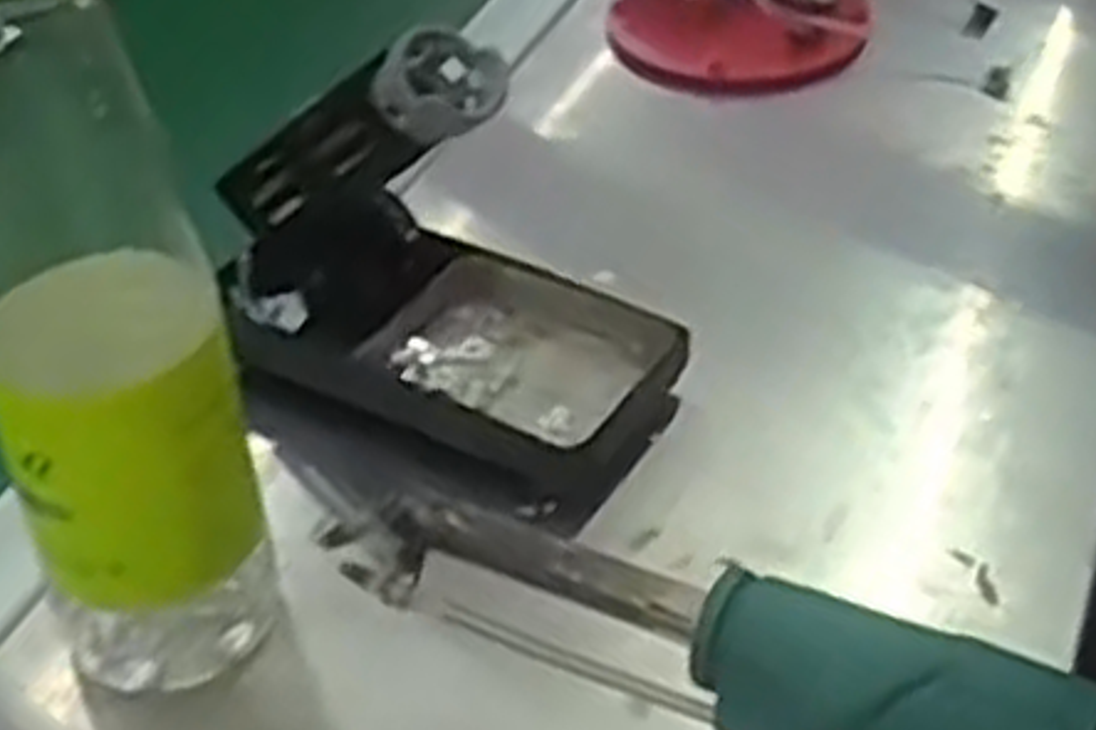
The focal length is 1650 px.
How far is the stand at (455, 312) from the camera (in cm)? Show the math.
Endpoints: (302, 109), (581, 527)
Real span ≈ 16.8 cm
Span in the image = √((581 - 302)² + (527 - 109)²) = 503 px
Distance from the camera = focal length × real span / span in the image = 1650 × 16.8 / 503 = 55.1 cm
